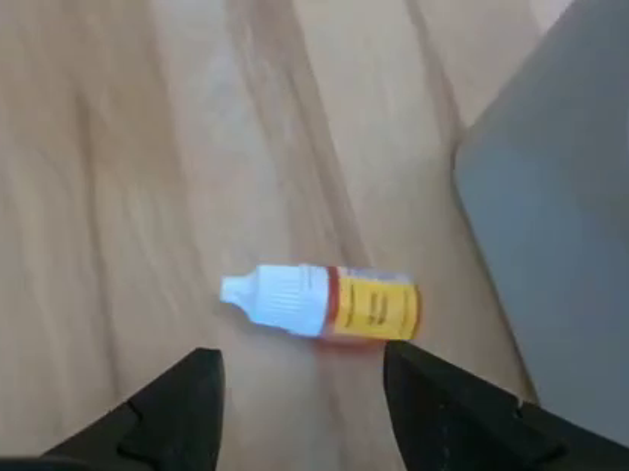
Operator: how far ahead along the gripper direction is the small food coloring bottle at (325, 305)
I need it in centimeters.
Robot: ~1.3 cm.
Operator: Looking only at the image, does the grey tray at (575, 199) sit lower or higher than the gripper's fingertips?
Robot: Higher.
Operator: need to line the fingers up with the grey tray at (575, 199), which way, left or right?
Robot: Right.
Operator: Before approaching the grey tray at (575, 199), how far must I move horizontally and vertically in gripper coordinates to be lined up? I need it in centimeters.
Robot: 5.7 cm to the right, then 3.4 cm up.
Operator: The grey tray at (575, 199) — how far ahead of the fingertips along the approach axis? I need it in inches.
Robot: ~0.3 in.
